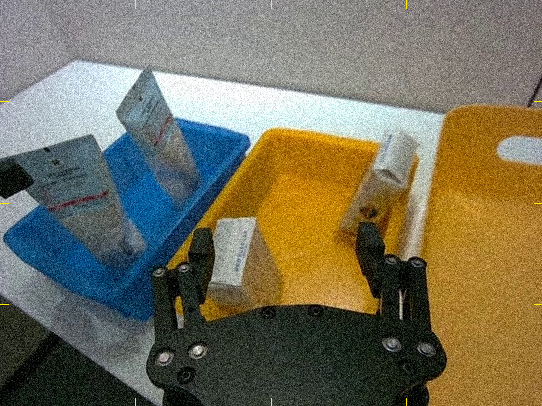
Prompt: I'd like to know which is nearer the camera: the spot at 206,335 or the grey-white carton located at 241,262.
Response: spot at 206,335

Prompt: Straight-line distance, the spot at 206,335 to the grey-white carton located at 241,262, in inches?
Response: 5.3

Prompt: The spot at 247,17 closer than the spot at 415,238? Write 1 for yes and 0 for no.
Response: 0

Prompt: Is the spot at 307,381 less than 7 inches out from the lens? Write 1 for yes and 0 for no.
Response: 1

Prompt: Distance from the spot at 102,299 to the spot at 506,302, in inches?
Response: 14.3

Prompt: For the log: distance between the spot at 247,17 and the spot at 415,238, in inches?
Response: 16.2

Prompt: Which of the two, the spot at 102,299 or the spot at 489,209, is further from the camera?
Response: spot at 489,209

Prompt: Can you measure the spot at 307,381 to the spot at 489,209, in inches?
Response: 14.2

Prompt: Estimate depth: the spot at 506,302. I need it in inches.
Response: 12.0

